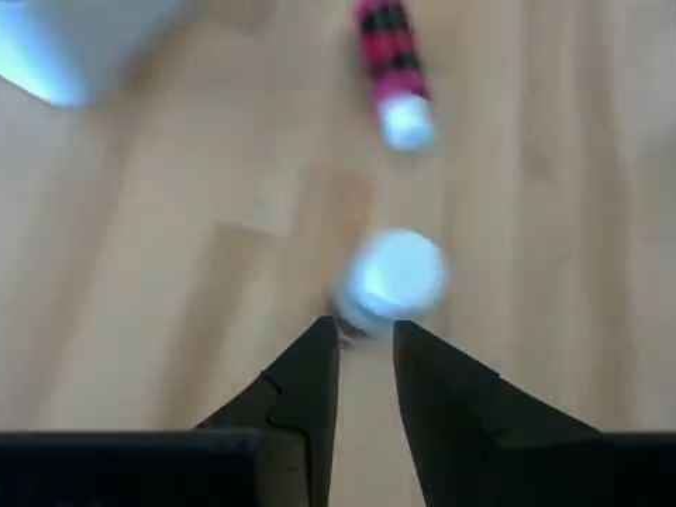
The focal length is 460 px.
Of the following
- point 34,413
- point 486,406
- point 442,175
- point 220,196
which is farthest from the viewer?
point 442,175

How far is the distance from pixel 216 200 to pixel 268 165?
37mm

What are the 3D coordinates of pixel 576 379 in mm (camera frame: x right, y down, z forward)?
(134, 71, 259)

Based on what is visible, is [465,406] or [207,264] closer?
[465,406]

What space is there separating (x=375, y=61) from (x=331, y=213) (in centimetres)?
9.5

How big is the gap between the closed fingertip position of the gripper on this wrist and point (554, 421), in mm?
53

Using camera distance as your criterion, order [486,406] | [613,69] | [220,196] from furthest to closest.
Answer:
1. [613,69]
2. [220,196]
3. [486,406]

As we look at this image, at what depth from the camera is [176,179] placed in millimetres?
248

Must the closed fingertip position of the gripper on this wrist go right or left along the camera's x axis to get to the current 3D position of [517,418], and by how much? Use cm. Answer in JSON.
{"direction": "right", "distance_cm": 1.7}

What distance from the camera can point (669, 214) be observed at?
1.012ft

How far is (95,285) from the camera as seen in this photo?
0.22m

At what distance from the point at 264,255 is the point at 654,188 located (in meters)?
0.27

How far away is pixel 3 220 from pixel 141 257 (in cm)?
7.1

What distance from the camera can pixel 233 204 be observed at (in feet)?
0.82

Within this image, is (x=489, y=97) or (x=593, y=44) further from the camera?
(x=593, y=44)

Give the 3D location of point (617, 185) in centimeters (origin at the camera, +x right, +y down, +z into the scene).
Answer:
(18.6, -4.5, 30.8)

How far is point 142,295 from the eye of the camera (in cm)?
22.6

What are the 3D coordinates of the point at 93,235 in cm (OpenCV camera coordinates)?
(-12.6, -0.9, 23.0)

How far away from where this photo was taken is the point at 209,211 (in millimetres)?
247

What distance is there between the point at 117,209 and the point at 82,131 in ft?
0.17

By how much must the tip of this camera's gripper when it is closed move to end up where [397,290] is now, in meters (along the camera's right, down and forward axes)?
(0.012, -0.008, 0.039)

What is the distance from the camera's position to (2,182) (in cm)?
22.9

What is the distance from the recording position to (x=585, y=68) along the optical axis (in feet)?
1.10

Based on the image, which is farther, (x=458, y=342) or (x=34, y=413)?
(x=458, y=342)

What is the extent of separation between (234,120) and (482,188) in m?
0.16

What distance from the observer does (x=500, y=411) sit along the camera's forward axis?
0.06 m

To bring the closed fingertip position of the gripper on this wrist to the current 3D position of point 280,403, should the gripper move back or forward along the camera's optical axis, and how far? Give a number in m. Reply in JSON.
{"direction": "back", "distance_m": 0.045}
